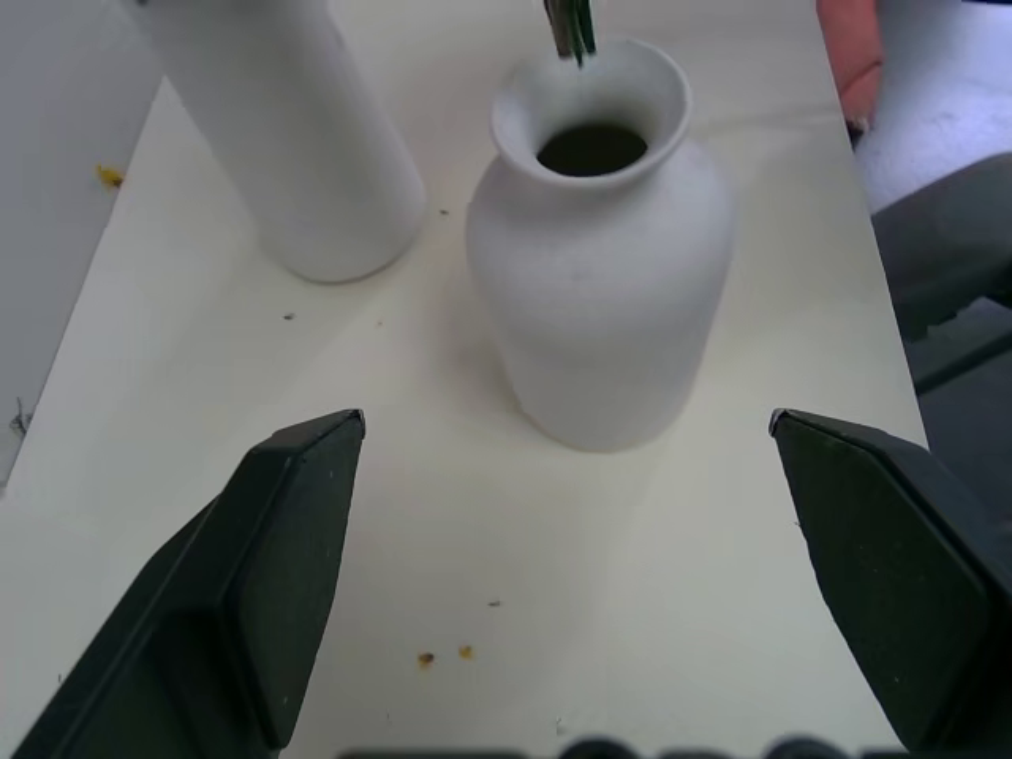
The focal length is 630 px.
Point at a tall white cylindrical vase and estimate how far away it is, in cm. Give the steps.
Position in the image: (285, 127)
Endpoints: (216, 157), (360, 74)
Size in the image = √((360 - 216)² + (157 - 74)²) = 166 px
True size ≈ 6.4 cm
Distance from the camera = focal length × true size / size in the image = 630 × 6.4 / 166 = 24.3 cm
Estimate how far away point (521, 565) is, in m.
0.237
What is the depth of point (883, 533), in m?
0.074
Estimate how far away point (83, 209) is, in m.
0.356
